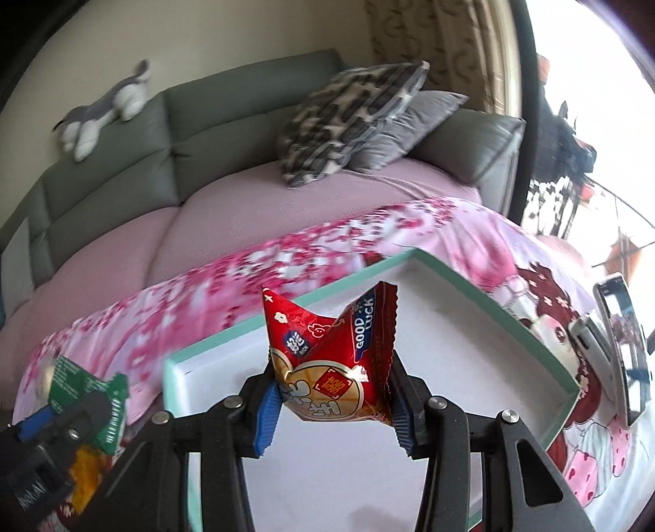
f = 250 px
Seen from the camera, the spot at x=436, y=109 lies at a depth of 49.4 cm.
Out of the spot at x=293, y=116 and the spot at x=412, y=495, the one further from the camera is the spot at x=293, y=116.
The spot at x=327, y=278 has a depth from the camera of 29.7 cm.
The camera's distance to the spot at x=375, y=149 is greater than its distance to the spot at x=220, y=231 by 7.5 cm.
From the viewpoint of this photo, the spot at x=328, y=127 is 46.5 cm away.
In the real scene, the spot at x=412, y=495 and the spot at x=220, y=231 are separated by 48.1 cm, point to point.
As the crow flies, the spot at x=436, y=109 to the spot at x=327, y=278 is 57.0 cm.
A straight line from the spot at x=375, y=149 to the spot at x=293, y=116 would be 25.0 cm long.
